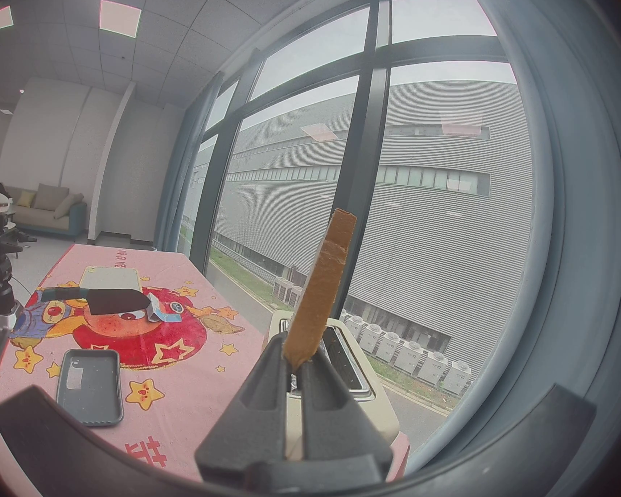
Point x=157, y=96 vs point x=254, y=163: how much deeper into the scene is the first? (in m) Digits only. 0.84
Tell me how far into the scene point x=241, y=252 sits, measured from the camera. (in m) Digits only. 1.24
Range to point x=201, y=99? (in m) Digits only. 1.91
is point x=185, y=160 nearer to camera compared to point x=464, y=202 No.
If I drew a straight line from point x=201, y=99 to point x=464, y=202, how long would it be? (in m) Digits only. 3.13
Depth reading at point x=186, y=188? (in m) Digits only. 1.93
